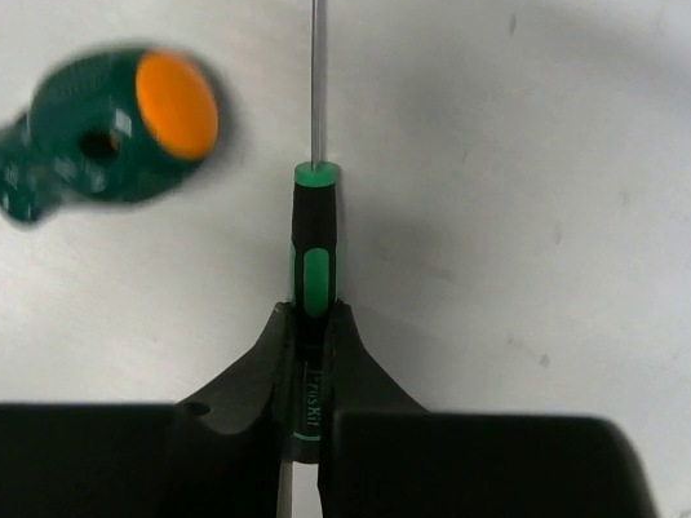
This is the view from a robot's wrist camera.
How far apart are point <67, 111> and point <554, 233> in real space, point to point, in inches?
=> 4.4
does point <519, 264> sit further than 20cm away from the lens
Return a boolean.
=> False
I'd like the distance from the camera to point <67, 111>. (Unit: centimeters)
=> 9.7
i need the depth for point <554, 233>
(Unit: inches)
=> 5.0
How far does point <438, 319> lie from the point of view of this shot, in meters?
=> 0.147
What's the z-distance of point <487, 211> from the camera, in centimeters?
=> 12.7
